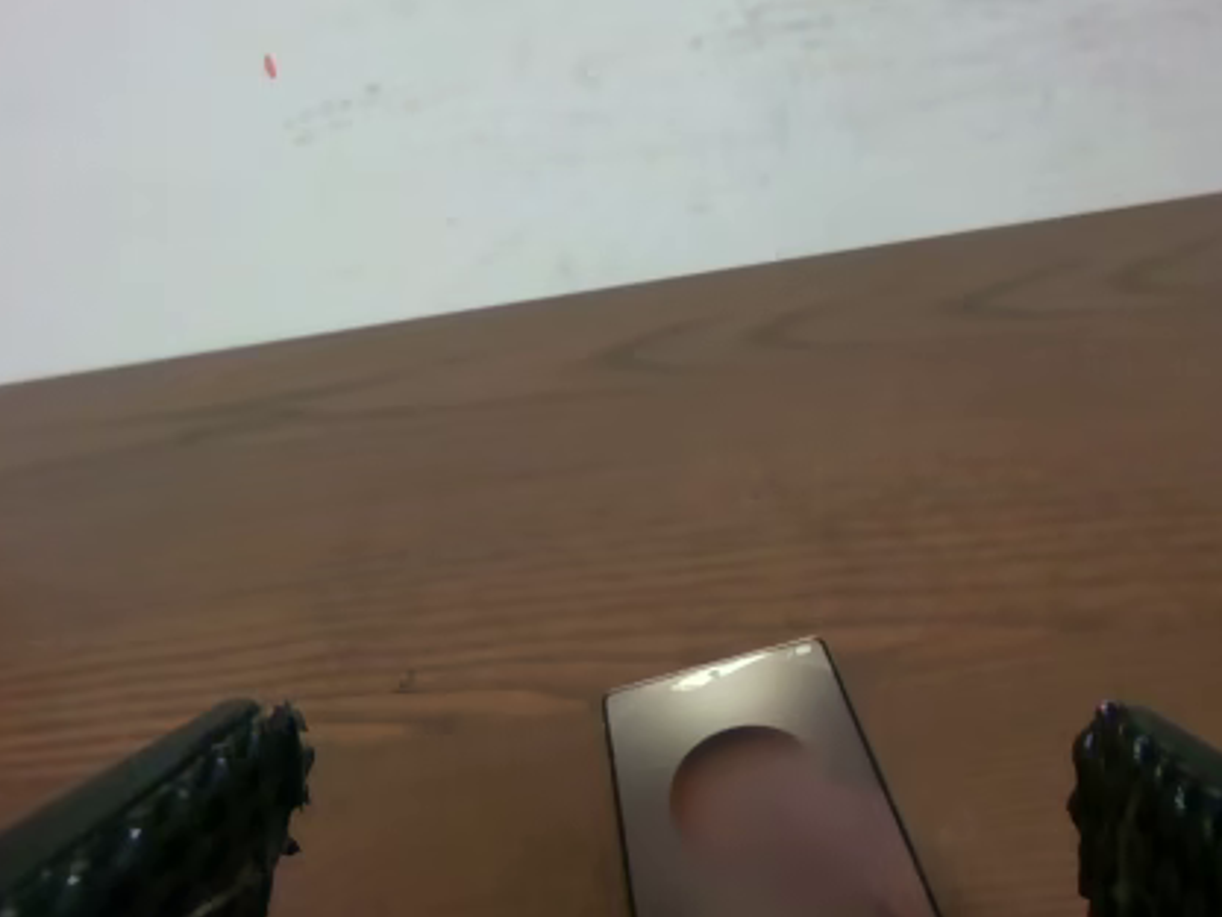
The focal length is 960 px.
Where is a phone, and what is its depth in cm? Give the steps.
Position in the image: (771, 859)
Endpoints: (619, 829), (884, 790)
Span in the image = √((884 − 619)² + (829 − 790)²) = 268 px
Actual span ≈ 7.4 cm
Depth = focal length × actual span / span in the image = 960 × 7.4 / 268 = 26.5 cm
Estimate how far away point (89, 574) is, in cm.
42.5
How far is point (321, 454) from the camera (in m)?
0.488
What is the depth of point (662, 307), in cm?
58.0
